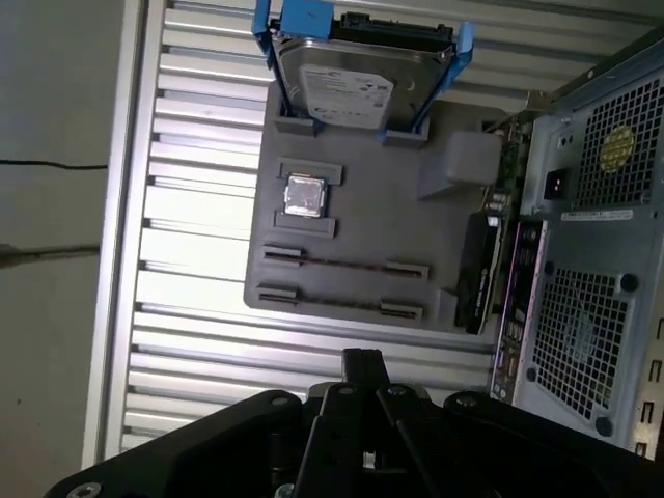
In camera coordinates, the ram at column 342, row 265 has a depth of 0.36 m.
The camera is separated from the small square chip at column 306, row 196 by 0.35 m.
From the lens, the hard drive at column 358, row 87 is about 0.26 m away.
In reality, the small square chip at column 306, row 196 is 0.04 m wide.
